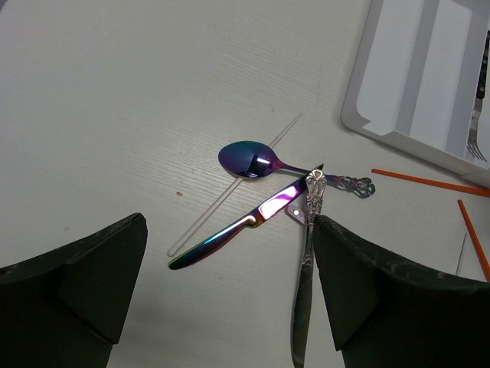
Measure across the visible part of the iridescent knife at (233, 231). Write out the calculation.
True span: about 18.1 cm
Edge pixels: (174, 269), (305, 185)
Apparent span = sqrt((305 - 174)^2 + (269 - 185)^2) = 156 px
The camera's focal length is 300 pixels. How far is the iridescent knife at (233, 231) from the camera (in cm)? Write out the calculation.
Distance = focal length * true span / apparent span = 300 * 18.1 / 156 = 34.8 cm
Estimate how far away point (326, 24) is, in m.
0.404
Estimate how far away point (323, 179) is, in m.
0.359
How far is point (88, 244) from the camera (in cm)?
10.1
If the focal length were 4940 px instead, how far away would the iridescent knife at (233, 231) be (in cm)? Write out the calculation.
Distance = focal length * true span / apparent span = 4940 * 18.1 / 156 = 573.2 cm
